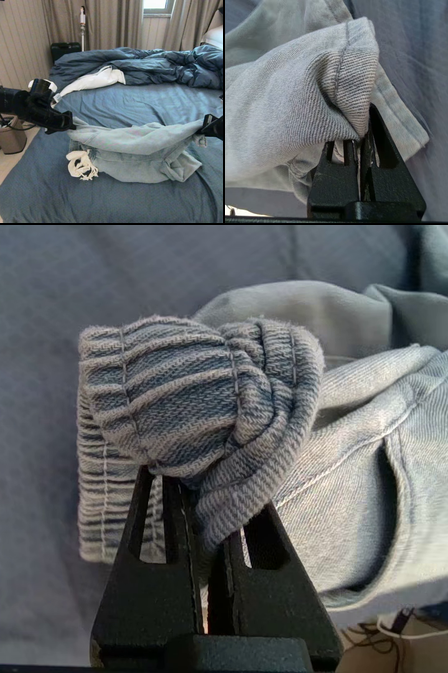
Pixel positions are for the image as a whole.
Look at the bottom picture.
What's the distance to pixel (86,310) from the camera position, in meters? ~0.186 m.
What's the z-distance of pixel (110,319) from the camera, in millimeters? ~188 mm.
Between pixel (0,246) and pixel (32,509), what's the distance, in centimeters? ~12.4 cm.
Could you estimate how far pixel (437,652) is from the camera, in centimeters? ~138.4 cm.
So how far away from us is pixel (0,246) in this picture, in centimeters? ~16.3 cm.
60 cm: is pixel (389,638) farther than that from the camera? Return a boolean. True
